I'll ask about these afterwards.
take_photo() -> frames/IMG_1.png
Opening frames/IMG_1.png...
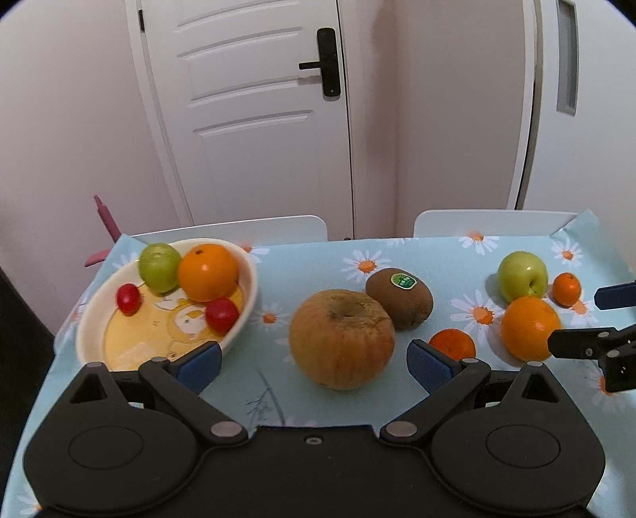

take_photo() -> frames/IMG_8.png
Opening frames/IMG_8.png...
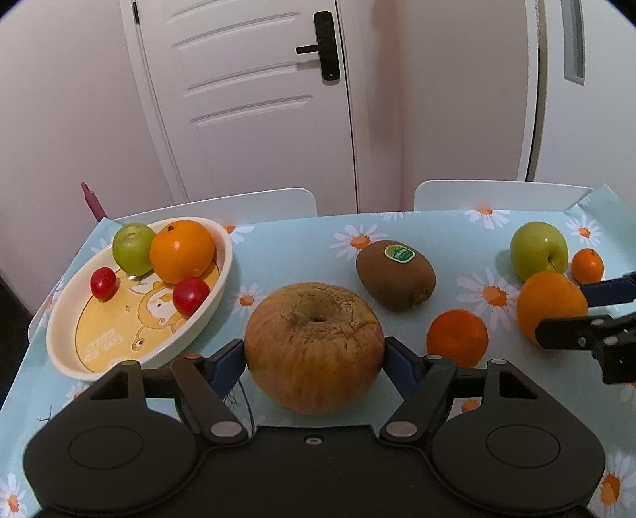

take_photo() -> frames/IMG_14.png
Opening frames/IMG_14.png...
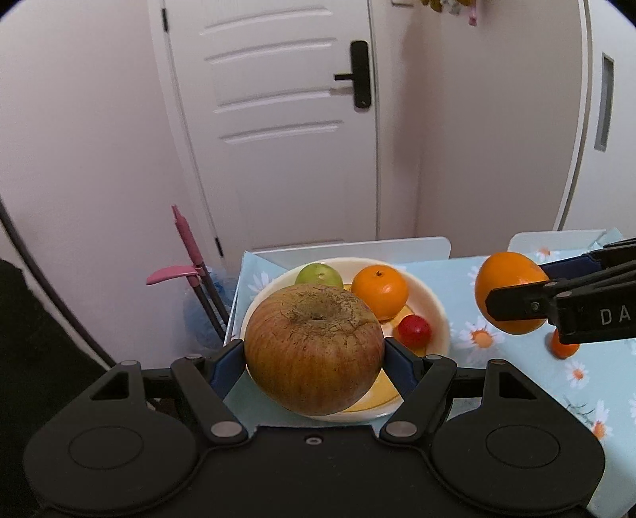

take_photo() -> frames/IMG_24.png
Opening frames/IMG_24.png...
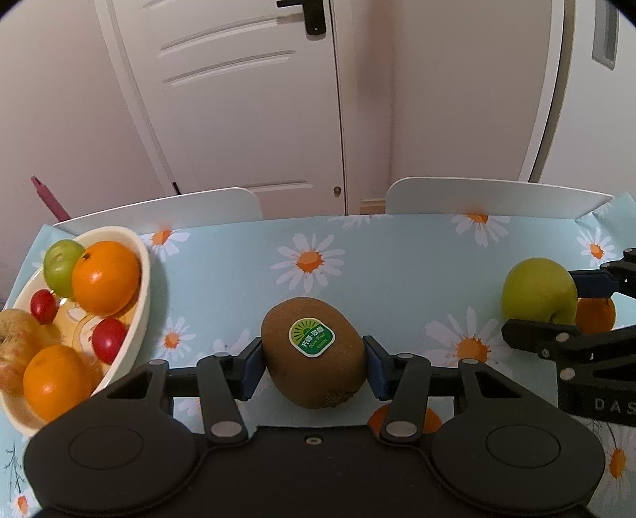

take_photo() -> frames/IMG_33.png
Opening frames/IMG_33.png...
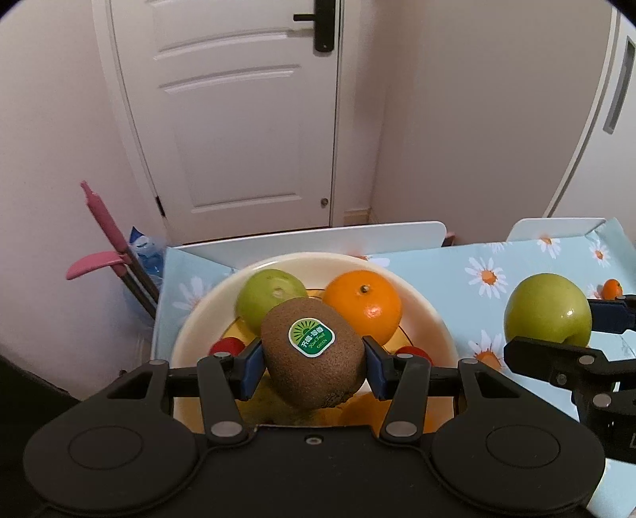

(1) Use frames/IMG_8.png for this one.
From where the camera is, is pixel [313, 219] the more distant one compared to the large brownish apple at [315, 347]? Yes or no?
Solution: yes
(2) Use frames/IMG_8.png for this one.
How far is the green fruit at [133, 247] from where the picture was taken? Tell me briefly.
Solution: I'd say 248 millimetres.
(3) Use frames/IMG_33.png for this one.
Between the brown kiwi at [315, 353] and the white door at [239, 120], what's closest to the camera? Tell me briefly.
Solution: The brown kiwi.
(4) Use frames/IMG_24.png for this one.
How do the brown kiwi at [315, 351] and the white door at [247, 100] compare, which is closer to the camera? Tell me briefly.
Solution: The brown kiwi, it seems.
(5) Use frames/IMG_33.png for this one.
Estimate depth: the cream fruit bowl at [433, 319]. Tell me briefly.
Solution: Somewhere near 212 millimetres.
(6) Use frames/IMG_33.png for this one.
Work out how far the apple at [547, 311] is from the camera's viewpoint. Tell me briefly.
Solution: About 108 millimetres from the camera.
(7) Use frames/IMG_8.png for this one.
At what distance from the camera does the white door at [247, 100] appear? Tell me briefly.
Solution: I'd say 975 millimetres.
